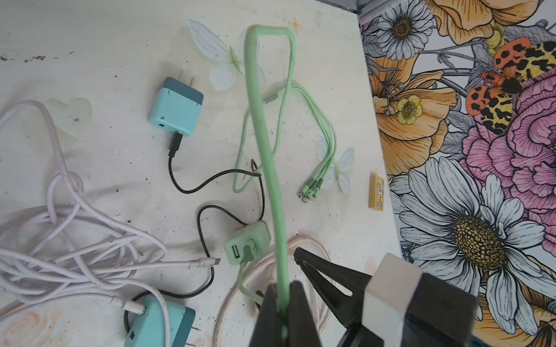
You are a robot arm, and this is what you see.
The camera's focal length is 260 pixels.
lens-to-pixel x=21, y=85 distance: 20.8 centimetres
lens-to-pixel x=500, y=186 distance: 48.1 centimetres
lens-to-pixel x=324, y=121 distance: 44.1 centimetres
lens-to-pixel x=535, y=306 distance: 48.4 centimetres
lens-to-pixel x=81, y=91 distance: 23.3 centimetres
